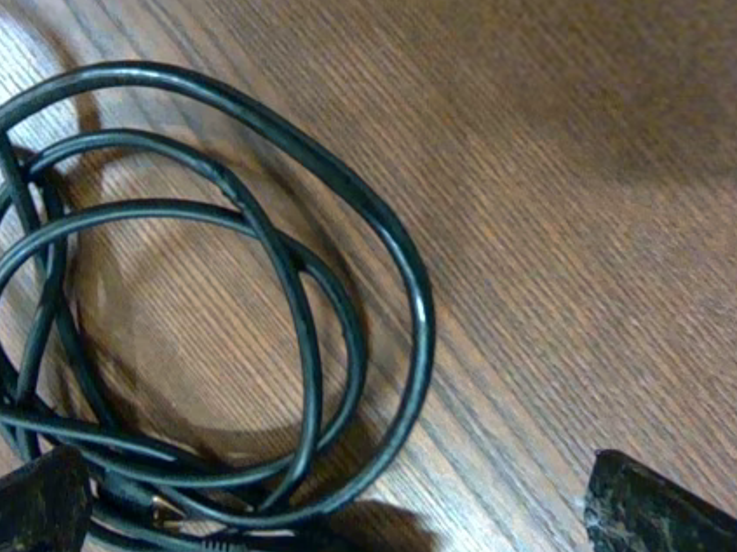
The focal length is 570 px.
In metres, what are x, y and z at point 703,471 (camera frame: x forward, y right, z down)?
(0.160, 0.093, 0.054)

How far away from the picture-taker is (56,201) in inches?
7.05

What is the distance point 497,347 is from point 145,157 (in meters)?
0.123

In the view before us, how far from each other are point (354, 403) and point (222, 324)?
0.161 feet

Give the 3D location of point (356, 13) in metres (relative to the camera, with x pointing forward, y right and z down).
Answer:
(0.162, -0.004, -0.075)

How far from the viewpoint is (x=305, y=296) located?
158 millimetres

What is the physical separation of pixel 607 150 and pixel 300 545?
0.454 feet

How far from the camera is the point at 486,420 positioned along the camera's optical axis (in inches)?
6.62

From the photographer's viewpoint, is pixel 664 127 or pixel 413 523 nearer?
pixel 664 127

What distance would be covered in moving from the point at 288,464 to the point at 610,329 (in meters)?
0.101

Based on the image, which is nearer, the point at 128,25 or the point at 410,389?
the point at 410,389

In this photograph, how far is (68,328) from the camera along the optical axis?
18.0 cm

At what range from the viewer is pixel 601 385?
0.532 feet

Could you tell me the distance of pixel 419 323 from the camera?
14.2cm

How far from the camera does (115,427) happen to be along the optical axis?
0.183m

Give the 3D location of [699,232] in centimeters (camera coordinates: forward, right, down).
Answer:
(15.5, 8.8, -1.2)

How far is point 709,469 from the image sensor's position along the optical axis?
0.160m

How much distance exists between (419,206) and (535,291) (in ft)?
0.135

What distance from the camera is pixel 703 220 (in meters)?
0.154

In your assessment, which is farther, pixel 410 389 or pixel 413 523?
pixel 413 523

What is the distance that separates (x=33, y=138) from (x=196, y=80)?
0.080 meters
